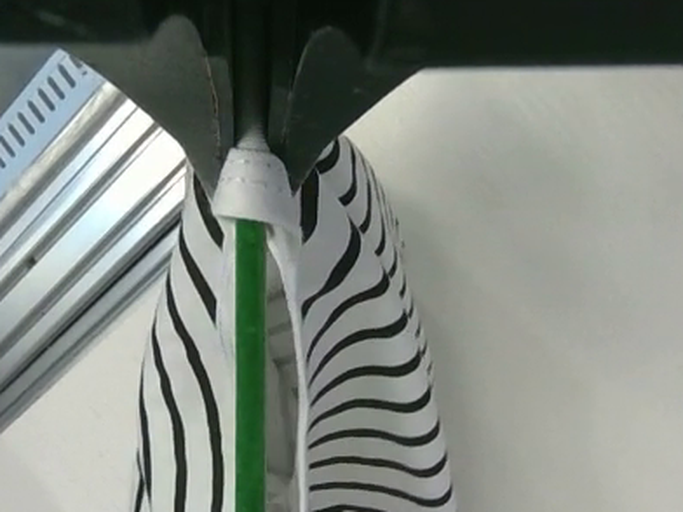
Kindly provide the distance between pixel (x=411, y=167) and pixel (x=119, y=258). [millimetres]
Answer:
192
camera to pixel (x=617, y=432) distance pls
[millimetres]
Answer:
362
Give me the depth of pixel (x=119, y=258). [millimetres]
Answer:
423
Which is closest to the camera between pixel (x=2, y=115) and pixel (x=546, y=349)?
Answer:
pixel (x=546, y=349)
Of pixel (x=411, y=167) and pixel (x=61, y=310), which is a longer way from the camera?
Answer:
pixel (x=61, y=310)
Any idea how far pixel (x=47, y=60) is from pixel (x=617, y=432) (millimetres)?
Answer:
396
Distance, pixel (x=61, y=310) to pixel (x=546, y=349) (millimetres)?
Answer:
302
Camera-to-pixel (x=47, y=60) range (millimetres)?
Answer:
419
